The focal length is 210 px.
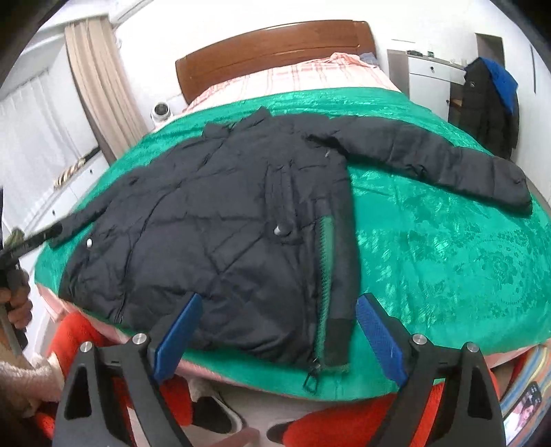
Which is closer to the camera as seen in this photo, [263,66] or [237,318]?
[237,318]

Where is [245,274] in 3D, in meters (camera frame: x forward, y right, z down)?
(0.176, -0.027, 0.032)

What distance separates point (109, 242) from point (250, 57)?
2031 mm

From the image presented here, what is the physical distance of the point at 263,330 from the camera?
0.520 ft

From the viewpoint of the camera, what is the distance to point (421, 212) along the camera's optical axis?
0.23m

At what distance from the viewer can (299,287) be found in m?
0.17

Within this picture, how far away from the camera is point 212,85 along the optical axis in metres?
1.64

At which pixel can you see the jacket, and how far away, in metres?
(213, 220), 0.216 metres

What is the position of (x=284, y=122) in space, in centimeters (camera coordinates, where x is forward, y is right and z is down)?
(46.7, 1.8, -27.8)

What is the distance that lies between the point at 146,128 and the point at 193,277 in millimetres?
2833

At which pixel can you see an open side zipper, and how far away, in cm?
(325, 261), 18.2 cm

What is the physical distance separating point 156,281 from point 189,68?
7.631ft

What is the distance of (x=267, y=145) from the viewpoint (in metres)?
0.38

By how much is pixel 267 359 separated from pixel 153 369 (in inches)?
4.69

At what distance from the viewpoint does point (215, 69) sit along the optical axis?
153.2 cm

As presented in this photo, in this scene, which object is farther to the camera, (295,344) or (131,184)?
(131,184)

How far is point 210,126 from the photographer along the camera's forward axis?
1.857 feet

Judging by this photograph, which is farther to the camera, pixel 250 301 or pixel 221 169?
pixel 221 169

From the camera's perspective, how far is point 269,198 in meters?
0.23
